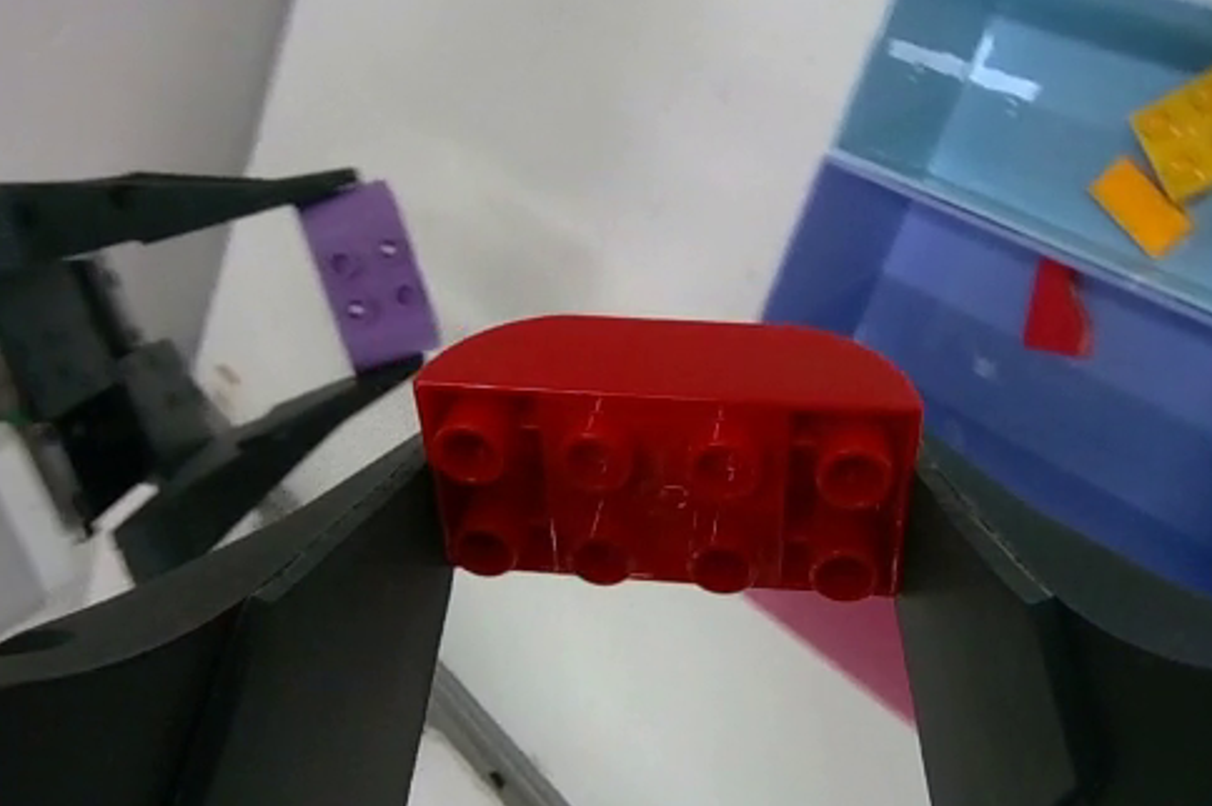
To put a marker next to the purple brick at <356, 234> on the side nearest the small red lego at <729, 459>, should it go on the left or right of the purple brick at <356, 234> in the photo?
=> Right
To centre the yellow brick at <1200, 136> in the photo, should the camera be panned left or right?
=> Right
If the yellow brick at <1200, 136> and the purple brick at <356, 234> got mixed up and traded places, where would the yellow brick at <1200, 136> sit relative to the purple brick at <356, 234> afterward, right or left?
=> Left
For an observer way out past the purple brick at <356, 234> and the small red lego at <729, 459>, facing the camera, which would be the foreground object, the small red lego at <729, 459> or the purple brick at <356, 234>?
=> The purple brick
